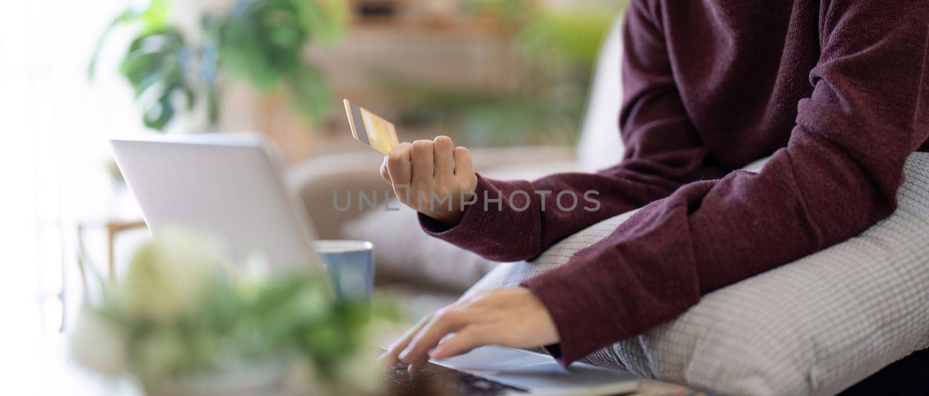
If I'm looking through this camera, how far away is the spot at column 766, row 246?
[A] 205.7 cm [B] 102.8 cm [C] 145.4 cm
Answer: [C] 145.4 cm
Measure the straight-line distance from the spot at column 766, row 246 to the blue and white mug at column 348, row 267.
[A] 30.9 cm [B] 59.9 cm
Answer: [B] 59.9 cm
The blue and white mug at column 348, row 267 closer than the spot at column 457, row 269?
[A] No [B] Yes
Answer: [B] Yes
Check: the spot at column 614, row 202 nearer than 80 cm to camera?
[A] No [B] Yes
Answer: [A] No
